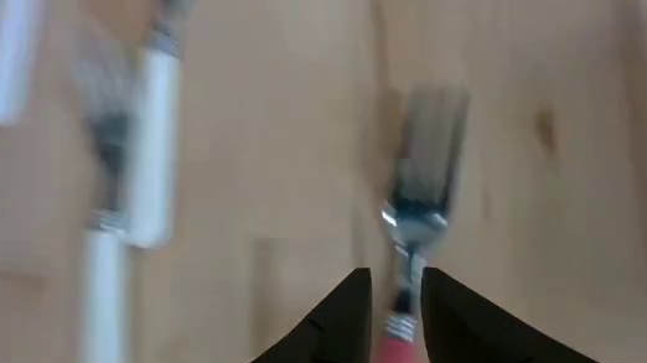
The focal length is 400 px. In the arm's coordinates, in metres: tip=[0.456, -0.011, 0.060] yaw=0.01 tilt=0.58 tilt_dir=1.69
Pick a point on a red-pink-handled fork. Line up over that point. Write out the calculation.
Red-pink-handled fork: pixel (399, 236)
Where the gripper would land: (402, 294)
Offset right in the image ~ -0.001 m
Offset up in the image ~ 0.023 m
Image right, in the arm's axes = (cos(yaw), sin(yaw)) = (cos(0.01), sin(0.01)) = (1.000, 0.010)
Image up, in the arm's axes = (-sin(yaw), cos(yaw)) = (-0.010, 1.000)
Move = offset right * image right + offset up * image up = -0.001 * (1.000, 0.010) + 0.023 * (-0.010, 1.000) = (-0.001, 0.023) m
New position = tip + move = (0.456, -0.011) + (-0.001, 0.023) = (0.455, 0.012) m
Distance to move = sqrt((-0.001)**2 + 0.023**2) = 0.023 m
Lined up already (within 0.02 m)? 0.023 >= 0.02, so no
